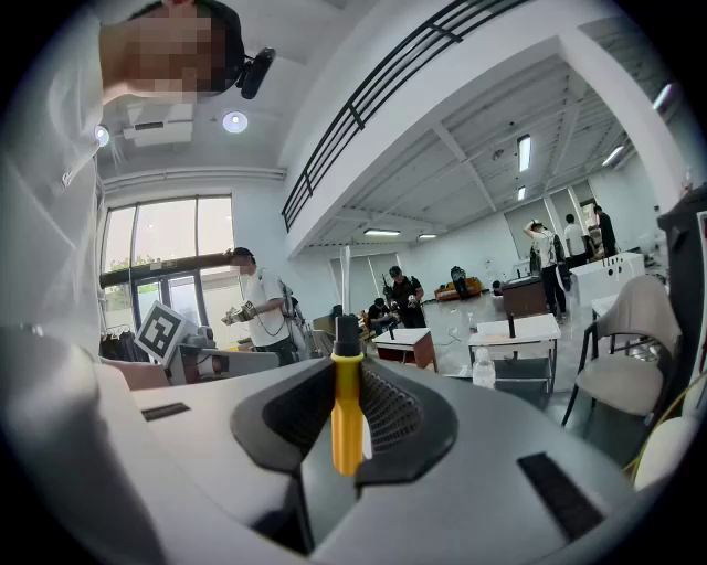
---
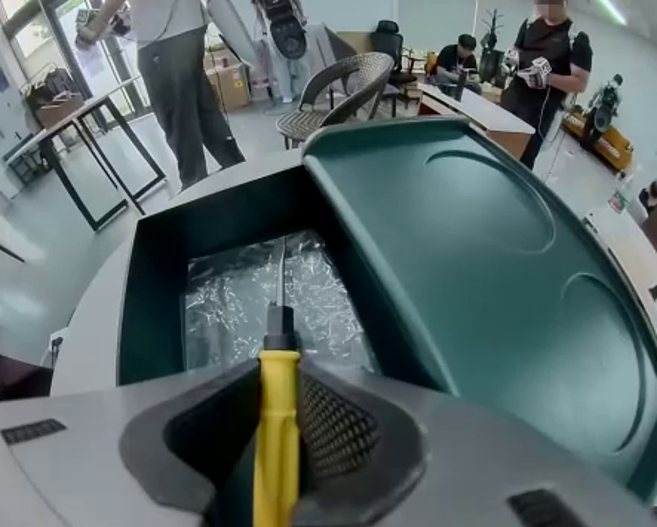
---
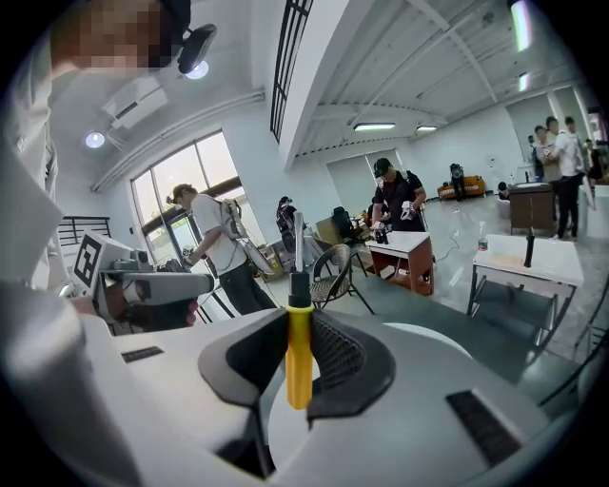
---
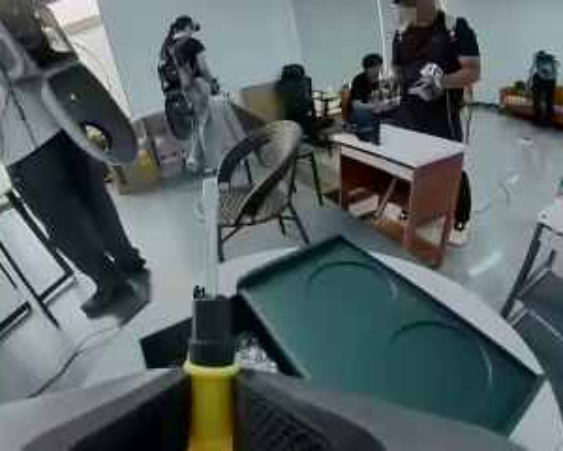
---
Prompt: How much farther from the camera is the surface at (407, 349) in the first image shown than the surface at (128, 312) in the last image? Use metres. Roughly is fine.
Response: 0.4 m

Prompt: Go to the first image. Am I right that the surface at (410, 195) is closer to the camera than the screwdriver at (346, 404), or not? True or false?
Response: false

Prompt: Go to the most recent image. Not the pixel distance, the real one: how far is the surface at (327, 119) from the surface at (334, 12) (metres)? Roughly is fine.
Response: 1.7 m

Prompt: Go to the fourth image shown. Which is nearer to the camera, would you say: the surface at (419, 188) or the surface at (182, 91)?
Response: the surface at (419, 188)

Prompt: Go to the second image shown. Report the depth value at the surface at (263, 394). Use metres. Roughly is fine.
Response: 0.1 m

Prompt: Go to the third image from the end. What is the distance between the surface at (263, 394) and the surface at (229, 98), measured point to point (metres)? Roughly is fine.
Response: 3.2 m

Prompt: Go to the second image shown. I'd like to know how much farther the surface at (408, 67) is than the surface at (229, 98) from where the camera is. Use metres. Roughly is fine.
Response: 0.7 m

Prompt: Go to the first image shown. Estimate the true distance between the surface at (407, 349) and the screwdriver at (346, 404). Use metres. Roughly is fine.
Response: 1.8 m

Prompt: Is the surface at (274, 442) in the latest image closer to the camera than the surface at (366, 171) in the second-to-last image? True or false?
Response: true

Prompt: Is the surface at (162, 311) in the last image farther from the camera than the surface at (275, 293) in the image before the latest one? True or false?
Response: false

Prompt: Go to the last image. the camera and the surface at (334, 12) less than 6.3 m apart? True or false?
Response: true

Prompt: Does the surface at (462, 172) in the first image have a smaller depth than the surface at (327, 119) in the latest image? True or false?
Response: true

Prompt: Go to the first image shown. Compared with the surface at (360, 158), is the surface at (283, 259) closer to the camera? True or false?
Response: false

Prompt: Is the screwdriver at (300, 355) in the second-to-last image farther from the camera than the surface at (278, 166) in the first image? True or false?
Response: false

